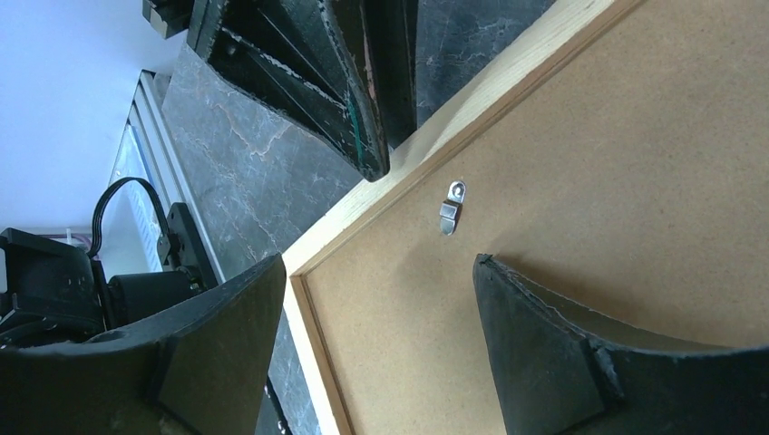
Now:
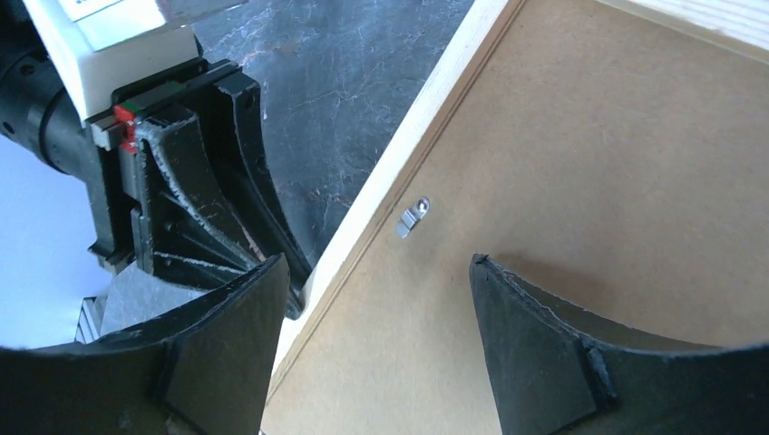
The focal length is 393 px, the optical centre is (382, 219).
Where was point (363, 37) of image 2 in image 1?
out of view
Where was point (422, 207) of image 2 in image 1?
moved
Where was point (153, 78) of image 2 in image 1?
moved
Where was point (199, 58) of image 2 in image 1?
moved
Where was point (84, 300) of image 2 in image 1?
[143, 72]
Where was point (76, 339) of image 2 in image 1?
[129, 119]
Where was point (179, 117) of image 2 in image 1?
moved
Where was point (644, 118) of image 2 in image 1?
out of view
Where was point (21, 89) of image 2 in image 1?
out of view
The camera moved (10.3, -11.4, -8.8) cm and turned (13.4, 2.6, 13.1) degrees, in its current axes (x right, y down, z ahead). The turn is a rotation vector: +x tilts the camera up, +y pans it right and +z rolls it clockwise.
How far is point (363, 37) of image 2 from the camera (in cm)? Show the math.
Match in image 1: out of view, so can't triangulate
Depth by eye ≈ 22.3 cm
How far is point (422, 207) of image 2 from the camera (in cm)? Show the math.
Match in image 1: it moved, so can't triangulate
Depth by eye ≈ 19.0 cm
